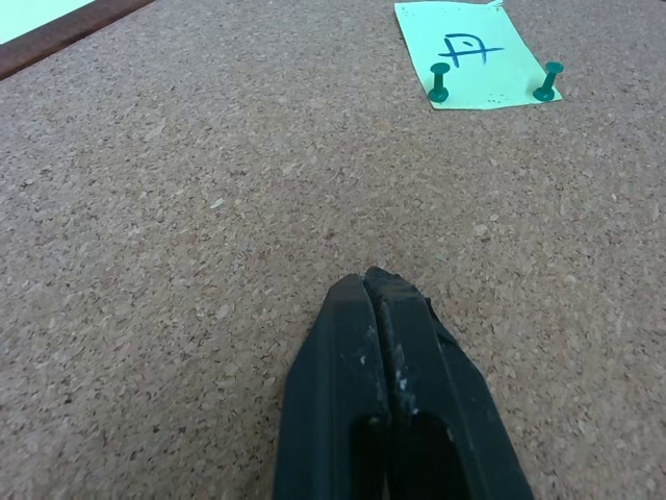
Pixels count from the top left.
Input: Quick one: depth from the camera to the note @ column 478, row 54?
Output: 17.4 cm.
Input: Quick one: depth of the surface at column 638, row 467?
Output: 8.5 cm.
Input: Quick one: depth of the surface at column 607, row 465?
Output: 8.5 cm.
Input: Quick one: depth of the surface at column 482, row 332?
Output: 10.1 cm.
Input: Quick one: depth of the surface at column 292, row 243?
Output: 11.4 cm.
